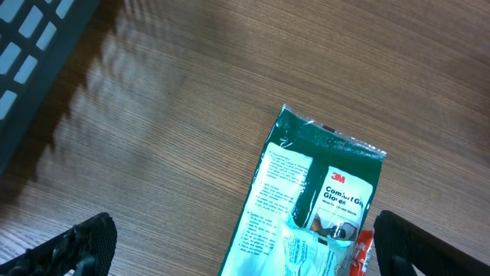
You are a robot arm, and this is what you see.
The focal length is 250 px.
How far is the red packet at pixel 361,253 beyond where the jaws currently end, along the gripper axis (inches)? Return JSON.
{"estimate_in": 4.0}
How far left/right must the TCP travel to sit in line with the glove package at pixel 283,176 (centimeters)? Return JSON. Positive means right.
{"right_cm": 4.0}
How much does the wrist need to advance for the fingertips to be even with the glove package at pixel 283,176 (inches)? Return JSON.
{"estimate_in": 5.9}
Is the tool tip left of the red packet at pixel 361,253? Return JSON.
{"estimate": true}
